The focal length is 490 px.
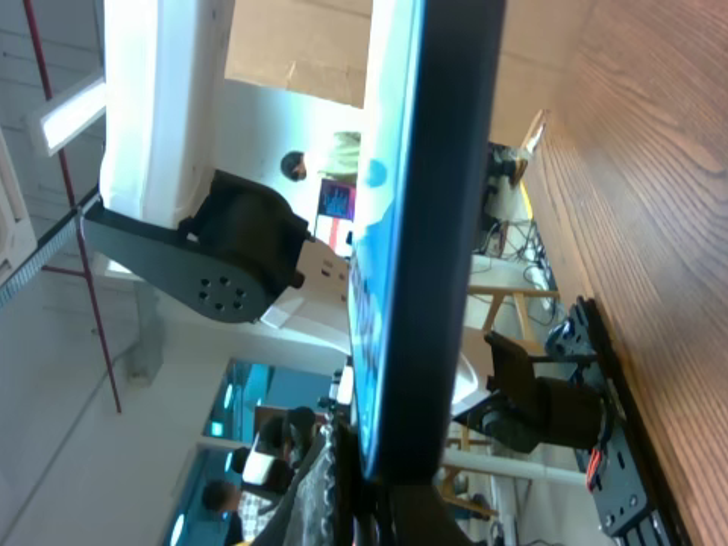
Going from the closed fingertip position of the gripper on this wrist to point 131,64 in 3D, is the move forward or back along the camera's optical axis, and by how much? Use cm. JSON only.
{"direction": "forward", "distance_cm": 15.3}

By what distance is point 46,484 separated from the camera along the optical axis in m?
3.95

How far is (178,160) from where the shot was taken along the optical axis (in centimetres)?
27.9

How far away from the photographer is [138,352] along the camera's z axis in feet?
16.07

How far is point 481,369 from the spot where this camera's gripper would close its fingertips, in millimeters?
347

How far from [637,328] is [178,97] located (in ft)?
1.42

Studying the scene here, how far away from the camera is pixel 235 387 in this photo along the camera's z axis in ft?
16.34

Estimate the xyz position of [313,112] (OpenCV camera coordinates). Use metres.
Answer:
(-0.388, -1.231, 3.793)

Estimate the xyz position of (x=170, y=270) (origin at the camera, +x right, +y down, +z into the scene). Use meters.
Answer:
(-0.124, -0.001, 0.319)

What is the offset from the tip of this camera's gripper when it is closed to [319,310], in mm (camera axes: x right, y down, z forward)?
(-35, -7, 264)

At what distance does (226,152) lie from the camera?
13.342 ft

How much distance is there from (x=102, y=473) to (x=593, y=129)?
15.370 feet

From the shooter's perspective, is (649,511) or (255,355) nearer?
(649,511)

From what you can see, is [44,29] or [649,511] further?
[44,29]

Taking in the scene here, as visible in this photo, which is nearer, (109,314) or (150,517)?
(150,517)

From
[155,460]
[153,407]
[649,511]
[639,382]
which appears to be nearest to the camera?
[649,511]

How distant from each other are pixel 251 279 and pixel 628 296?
37.1 cm

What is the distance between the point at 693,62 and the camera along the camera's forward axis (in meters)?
0.45

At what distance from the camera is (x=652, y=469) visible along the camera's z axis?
1.313 ft

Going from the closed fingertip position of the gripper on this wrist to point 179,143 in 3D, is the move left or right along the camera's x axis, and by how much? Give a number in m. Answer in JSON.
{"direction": "left", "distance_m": 0.104}

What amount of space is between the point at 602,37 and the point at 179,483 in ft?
15.13

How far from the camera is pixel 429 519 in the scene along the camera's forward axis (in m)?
0.06

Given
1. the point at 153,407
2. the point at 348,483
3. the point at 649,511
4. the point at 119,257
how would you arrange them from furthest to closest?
the point at 153,407 > the point at 649,511 > the point at 119,257 > the point at 348,483

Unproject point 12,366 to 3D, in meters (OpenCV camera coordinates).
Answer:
(-2.475, 0.658, 3.516)

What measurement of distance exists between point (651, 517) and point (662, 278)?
0.20 meters

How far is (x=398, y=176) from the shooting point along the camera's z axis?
0.167ft

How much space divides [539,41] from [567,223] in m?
0.29
